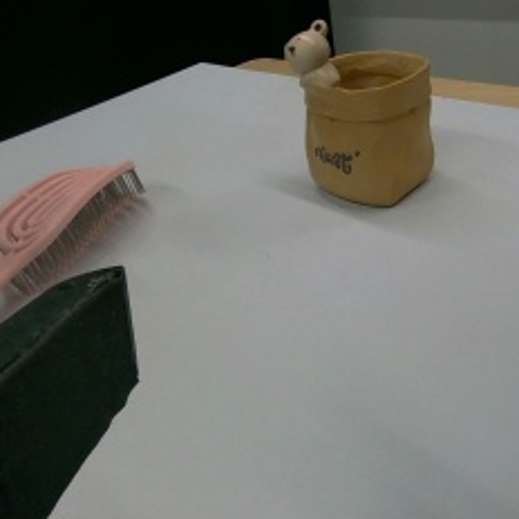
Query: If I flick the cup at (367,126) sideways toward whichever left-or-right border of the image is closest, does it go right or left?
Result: right
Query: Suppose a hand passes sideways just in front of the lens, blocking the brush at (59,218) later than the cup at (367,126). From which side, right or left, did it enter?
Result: right
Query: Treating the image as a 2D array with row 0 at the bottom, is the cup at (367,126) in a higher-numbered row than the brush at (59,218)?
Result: yes
